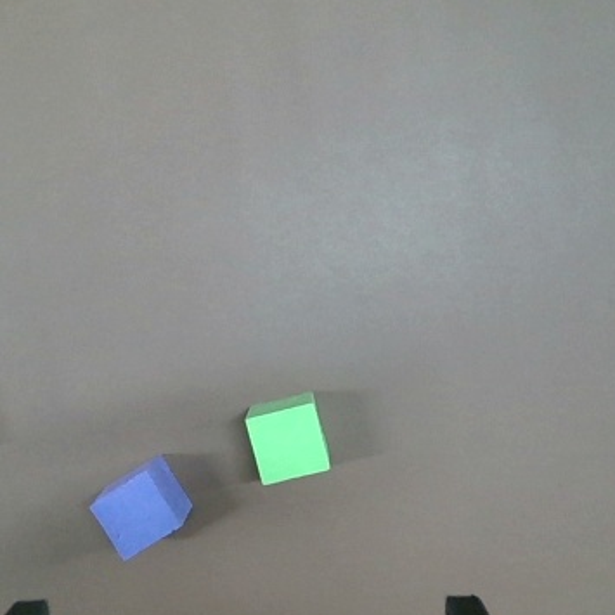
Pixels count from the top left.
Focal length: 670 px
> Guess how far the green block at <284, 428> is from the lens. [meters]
0.569
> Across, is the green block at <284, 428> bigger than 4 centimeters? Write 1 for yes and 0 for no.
1
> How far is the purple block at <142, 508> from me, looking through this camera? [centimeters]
58.0
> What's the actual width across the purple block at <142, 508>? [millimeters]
73
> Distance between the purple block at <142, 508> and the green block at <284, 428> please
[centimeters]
14.2
